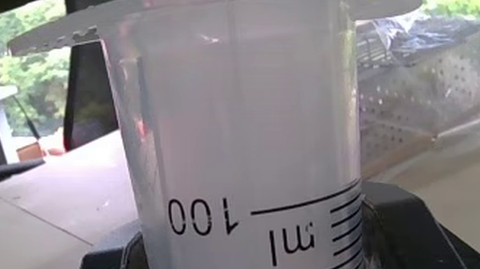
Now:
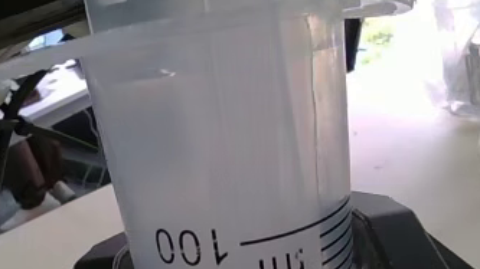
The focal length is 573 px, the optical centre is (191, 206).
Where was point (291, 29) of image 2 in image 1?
moved
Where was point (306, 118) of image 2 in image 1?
moved
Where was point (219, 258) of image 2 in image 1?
moved
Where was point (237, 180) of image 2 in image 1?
moved
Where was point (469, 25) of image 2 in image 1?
hidden
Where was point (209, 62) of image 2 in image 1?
moved
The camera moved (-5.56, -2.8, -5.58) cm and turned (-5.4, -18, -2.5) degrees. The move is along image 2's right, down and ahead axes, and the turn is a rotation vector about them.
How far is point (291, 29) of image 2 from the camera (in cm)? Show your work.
In image 1: it moved, so can't triangulate
Estimated depth: about 6.6 cm
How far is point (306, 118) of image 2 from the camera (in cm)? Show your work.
In image 1: it moved, so can't triangulate
Estimated depth: about 7.0 cm
